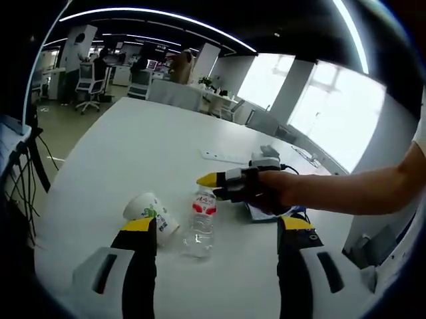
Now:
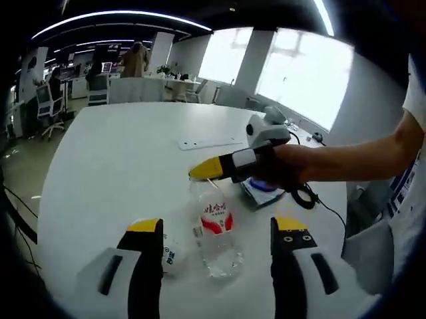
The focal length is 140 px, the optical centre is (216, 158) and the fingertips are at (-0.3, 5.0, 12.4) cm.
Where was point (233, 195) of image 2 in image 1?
[233, 205]
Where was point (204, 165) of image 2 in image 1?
[207, 176]
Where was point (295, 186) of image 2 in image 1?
[280, 209]
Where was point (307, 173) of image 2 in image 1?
[288, 197]
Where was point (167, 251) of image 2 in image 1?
[162, 220]
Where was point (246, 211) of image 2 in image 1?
[240, 221]
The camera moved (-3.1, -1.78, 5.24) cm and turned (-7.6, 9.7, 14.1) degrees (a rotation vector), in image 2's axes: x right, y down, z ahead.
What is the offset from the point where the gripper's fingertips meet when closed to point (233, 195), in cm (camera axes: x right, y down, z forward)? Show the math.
Same point in image 1: (233, 205)
Lens distortion: too large to triangulate
Depth ≈ 32.8 cm
Right of the camera ≈ 3.9 cm
Down from the camera ≈ 8.9 cm
Offset = (right, down, depth) - fingertips = (3.9, 8.9, 32.8) - (-0.3, 5.0, 12.4) = (4.2, 3.9, 20.4) cm
If I closed now, would that point be between the fingertips? no
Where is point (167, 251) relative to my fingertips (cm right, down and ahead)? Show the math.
Same point in image 1: (162, 220)
Lens distortion: too large to triangulate
Depth ≈ 13.2 cm
Right of the camera ≈ -5.9 cm
Down from the camera ≈ 11.1 cm
Offset = (right, down, depth) - fingertips = (-5.9, 11.1, 13.2) - (-0.3, 5.0, 12.4) = (-5.6, 6.1, 0.8) cm
If I closed now, would that point be between the fingertips? no
